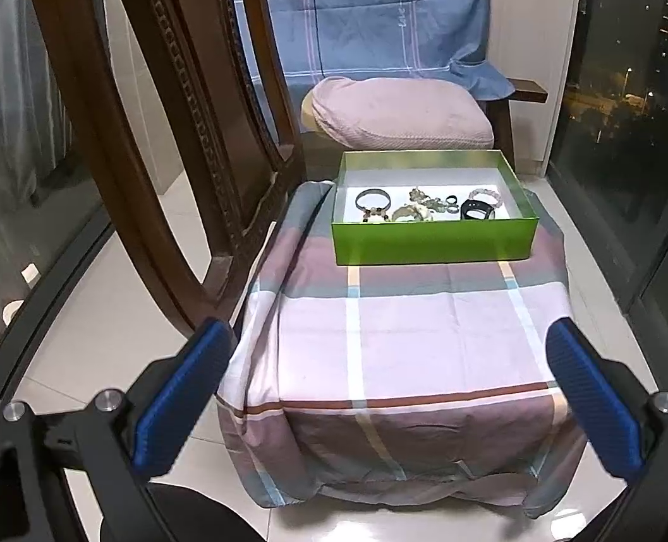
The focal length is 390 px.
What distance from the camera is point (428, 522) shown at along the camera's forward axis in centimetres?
60.5

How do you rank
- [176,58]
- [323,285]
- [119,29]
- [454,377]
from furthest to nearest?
[119,29] > [323,285] > [454,377] > [176,58]

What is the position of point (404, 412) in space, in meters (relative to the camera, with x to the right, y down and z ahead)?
(0.067, 0.147, 0.373)

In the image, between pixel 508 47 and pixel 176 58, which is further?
pixel 508 47

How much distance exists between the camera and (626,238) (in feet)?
3.00

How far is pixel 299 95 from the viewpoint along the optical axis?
1063mm

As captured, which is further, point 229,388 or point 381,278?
point 381,278

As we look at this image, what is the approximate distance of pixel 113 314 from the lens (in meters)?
1.02

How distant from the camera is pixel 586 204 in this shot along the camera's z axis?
44.45 inches

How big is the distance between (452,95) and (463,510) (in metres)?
0.91

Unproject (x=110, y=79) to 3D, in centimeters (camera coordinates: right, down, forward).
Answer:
(-16.4, -12.4, 21.6)

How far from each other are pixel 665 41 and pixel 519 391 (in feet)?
3.25

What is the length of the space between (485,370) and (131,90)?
1.41 metres

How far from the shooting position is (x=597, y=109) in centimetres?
101.0

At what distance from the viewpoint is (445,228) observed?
47.4cm

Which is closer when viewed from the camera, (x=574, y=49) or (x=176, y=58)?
(x=176, y=58)

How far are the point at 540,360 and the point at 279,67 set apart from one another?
549mm

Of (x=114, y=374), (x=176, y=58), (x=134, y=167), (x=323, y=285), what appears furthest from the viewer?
(x=114, y=374)

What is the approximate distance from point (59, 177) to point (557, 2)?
205.4cm

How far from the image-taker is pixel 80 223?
3.735 ft

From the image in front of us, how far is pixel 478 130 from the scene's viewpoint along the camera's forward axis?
0.68 m

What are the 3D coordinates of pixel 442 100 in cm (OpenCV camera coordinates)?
(23.9, -38.3, 78.7)

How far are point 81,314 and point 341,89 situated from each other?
1.00 metres
